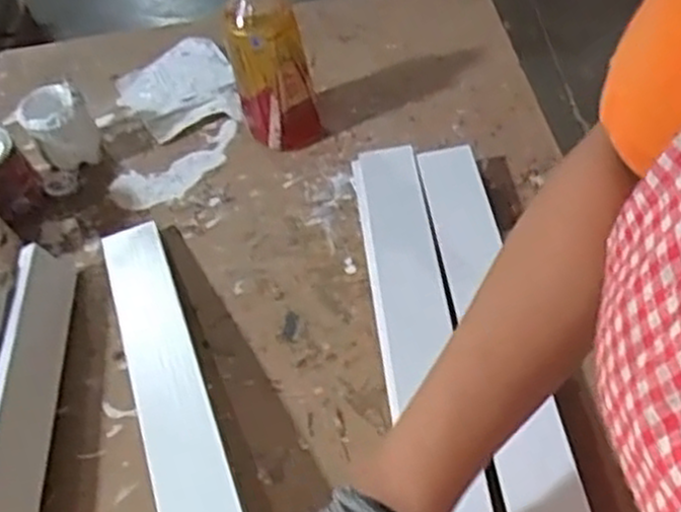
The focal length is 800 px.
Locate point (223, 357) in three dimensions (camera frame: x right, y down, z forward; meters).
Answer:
(-0.094, 0.082, 0.652)

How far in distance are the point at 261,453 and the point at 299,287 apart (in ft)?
0.500

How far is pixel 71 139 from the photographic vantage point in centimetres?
78.6

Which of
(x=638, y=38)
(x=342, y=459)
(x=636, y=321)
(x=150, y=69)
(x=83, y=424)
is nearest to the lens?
(x=636, y=321)

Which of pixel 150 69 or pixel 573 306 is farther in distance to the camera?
pixel 150 69

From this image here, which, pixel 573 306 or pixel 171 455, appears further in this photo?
pixel 171 455

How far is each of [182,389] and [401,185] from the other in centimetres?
26.0

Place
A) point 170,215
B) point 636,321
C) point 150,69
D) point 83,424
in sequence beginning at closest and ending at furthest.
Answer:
point 636,321
point 83,424
point 170,215
point 150,69

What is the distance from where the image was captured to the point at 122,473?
594 millimetres

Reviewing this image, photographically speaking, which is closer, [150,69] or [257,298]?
[257,298]

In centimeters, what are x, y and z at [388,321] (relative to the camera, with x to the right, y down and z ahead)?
(3.9, 5.3, 64.0)

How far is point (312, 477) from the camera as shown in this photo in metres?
0.569

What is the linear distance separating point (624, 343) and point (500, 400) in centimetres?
14.0

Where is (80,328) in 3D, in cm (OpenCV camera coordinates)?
(-22.1, 6.2, 69.2)

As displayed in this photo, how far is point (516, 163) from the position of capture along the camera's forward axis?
2.464ft

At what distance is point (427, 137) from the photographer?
787 mm

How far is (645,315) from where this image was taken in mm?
248

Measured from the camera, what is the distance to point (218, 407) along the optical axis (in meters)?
0.619

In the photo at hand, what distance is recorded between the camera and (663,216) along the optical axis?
0.251 metres

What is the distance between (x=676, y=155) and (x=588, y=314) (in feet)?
0.518

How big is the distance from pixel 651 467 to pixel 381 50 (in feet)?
2.345

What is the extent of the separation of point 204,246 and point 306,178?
0.121 metres

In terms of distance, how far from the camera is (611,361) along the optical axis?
26.5 centimetres
